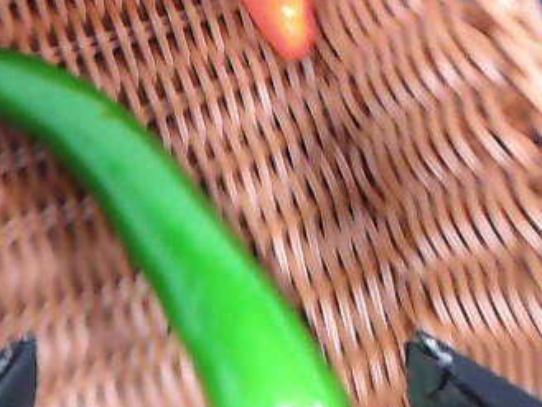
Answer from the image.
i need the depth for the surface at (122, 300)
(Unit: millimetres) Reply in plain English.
The camera sees the surface at (122, 300) at a depth of 206 mm.
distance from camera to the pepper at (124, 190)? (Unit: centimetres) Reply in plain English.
Looking through the camera, the pepper at (124, 190) is about 18.4 cm away.
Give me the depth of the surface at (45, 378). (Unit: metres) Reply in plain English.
The surface at (45, 378) sits 0.199 m from the camera.
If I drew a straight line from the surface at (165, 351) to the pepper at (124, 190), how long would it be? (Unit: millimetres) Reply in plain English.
As the crow flies, the surface at (165, 351) to the pepper at (124, 190) is 50 mm.
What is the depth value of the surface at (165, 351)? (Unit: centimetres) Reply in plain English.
From where the picture was taken, the surface at (165, 351) is about 20.5 cm away.
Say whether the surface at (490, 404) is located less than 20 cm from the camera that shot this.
yep
